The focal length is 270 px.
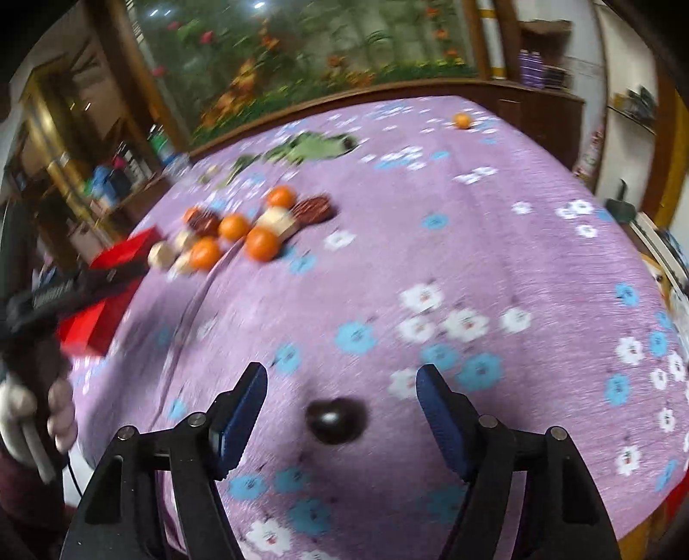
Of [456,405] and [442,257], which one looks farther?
[442,257]

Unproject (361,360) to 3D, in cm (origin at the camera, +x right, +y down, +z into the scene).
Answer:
(1.2, 3.8, 15.4)

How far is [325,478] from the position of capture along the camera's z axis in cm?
11.4

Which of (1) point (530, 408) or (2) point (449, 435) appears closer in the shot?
(2) point (449, 435)

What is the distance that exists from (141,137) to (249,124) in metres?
0.782

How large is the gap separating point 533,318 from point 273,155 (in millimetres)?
506

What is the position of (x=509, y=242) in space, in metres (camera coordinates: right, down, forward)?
(0.137, -0.044, 0.179)

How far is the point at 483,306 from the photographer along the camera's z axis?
0.502 ft

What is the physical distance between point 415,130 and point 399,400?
44.5 cm

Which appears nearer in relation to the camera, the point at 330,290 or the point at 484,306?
the point at 484,306

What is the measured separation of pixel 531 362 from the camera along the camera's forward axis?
0.393 feet

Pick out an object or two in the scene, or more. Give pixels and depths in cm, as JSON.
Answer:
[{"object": "dark round fruit", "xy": [337, 421], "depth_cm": 12.0}, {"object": "tray", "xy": [128, 250], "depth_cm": 38.7}]

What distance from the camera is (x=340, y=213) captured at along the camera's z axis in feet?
0.857

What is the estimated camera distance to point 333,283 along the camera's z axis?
0.661ft

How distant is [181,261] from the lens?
0.269 meters

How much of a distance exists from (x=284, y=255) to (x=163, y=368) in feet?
0.507

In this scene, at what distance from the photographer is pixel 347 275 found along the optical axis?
0.665 ft

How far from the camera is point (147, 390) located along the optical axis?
0.181 meters
